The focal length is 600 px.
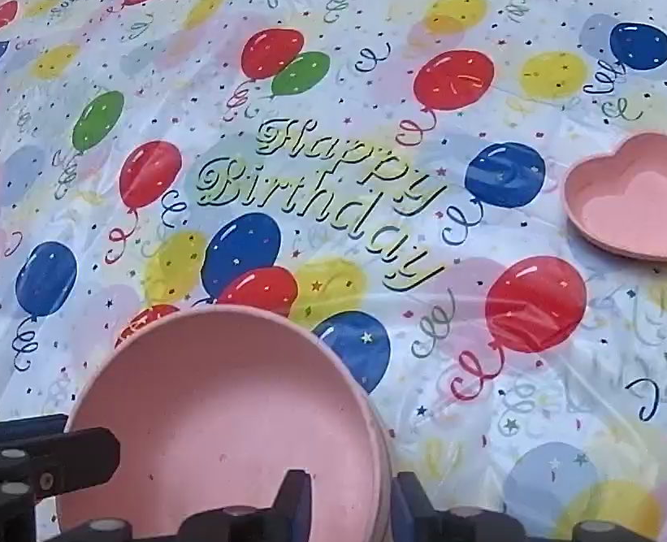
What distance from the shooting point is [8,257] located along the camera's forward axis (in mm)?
374

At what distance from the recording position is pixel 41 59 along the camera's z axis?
1.515 ft

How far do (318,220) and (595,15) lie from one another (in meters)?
0.220

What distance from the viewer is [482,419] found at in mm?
244

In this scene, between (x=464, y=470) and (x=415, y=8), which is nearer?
(x=464, y=470)

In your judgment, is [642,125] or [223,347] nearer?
[223,347]

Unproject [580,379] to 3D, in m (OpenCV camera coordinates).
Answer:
(0.105, 0.044, 0.240)

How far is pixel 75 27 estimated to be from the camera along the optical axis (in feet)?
1.556

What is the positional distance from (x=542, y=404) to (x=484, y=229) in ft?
0.291

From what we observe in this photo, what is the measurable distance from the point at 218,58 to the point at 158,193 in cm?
11.1

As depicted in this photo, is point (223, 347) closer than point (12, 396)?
Yes

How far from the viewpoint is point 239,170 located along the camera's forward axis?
1.123 ft

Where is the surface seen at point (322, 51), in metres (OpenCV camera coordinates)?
(-0.007, -0.141, 0.371)

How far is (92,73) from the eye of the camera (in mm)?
432

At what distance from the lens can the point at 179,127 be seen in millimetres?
371

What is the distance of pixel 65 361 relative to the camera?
316mm

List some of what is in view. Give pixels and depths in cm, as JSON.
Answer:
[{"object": "little pink heart dish", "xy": [638, 205], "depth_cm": 26.6}]

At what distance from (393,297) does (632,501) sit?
141 millimetres
